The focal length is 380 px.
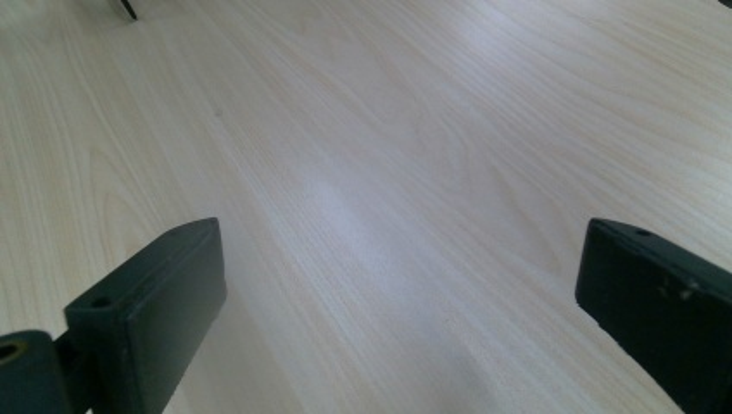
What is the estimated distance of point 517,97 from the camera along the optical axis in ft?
0.78

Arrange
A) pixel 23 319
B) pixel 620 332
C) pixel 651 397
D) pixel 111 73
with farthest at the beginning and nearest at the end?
pixel 111 73 → pixel 23 319 → pixel 651 397 → pixel 620 332

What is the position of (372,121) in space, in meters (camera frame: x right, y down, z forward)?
(0.004, -0.053, 0.235)

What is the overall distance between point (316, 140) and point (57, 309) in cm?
16.1

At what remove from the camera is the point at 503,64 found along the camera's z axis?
0.25 meters

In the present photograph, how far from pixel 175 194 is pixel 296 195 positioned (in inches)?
2.83

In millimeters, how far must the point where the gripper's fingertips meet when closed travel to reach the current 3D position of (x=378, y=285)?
76

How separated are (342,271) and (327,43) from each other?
17.8 centimetres

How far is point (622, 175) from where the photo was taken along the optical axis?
0.20 m

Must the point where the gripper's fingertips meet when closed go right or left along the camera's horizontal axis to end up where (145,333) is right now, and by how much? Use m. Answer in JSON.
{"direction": "left", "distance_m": 0.046}

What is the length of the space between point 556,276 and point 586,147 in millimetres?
84

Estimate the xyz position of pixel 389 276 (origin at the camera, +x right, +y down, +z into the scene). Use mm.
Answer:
(12, 34, 184)

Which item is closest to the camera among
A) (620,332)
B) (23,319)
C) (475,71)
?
(620,332)

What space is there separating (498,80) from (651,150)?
9.7 cm

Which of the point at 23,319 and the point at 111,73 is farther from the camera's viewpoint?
the point at 111,73

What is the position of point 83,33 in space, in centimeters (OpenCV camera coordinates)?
(-23.1, -14.2, 30.5)

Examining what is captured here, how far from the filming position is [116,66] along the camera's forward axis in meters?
0.28

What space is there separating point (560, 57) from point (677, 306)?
0.23m

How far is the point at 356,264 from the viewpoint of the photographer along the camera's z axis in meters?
0.19

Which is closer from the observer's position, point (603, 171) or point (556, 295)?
point (556, 295)

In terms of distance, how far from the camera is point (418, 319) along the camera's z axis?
17.2cm

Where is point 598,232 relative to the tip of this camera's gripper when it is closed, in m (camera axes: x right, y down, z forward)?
(0.044, -0.001, -0.028)

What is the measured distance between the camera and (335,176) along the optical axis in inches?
8.49

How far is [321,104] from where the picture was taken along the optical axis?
245mm

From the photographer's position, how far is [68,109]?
26.0cm

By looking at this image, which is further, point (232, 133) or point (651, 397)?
point (232, 133)

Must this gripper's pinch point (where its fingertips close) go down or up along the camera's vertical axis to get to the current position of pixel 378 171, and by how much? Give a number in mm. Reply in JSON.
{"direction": "up", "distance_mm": 27}
